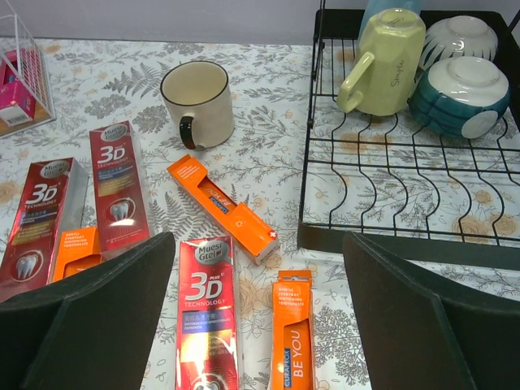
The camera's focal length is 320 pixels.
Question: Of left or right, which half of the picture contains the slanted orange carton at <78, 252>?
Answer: left

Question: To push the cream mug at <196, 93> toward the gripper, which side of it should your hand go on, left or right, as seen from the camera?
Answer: left

